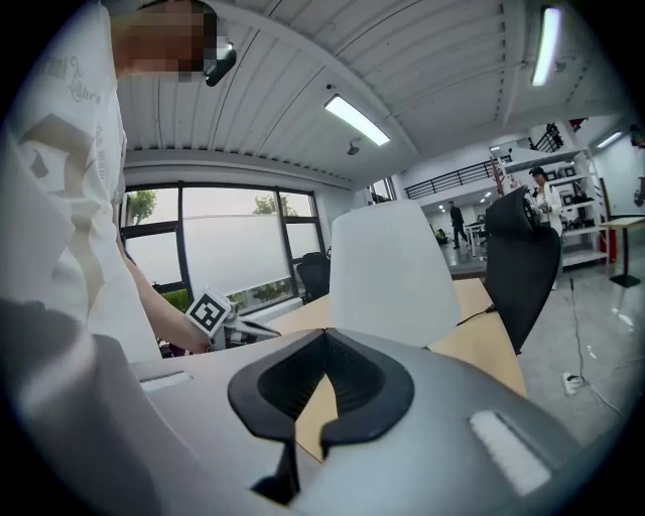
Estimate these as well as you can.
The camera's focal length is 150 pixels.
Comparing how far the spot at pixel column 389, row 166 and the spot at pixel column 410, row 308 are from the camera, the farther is the spot at pixel column 389, row 166.
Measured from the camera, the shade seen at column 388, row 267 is 0.165 m away.
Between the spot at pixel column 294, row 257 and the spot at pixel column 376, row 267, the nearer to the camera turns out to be the spot at pixel column 376, row 267.
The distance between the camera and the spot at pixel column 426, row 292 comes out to 0.150 m.
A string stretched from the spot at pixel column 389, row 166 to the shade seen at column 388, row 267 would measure 3.747 m.
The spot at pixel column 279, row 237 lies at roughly 2.722 m from the camera.
